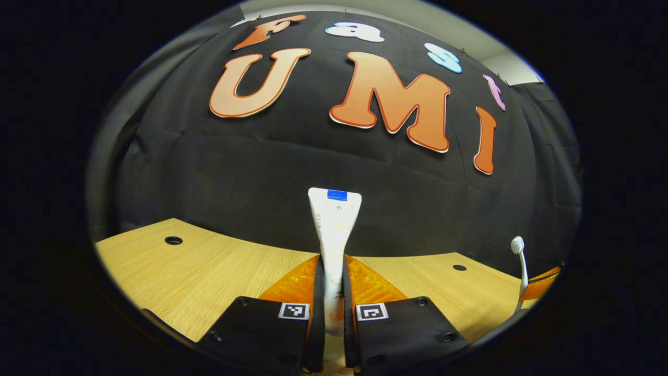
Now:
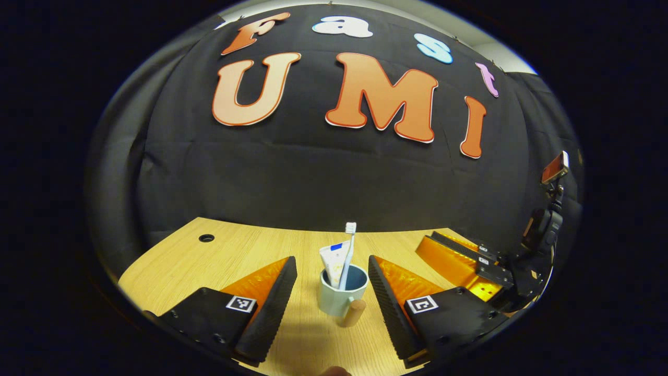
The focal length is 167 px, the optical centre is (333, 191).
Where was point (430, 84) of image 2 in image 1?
[442, 90]
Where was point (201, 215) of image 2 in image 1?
[177, 217]
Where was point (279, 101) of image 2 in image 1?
[280, 93]
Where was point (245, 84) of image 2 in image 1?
[248, 76]
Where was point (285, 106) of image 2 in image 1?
[286, 99]
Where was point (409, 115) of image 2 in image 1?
[422, 120]
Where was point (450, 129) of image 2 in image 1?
[463, 140]
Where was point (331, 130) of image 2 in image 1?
[335, 129]
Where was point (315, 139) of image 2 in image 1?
[316, 138]
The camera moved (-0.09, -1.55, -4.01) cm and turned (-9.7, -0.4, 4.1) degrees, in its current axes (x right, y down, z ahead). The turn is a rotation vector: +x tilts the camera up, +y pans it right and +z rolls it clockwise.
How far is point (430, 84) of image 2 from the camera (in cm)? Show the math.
In image 1: (442, 90)
Lens distortion: too large to triangulate
Estimated depth: about 16.2 cm
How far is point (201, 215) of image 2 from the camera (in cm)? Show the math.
In image 1: (177, 217)
Lens distortion: too large to triangulate
Estimated depth: about 20.0 cm
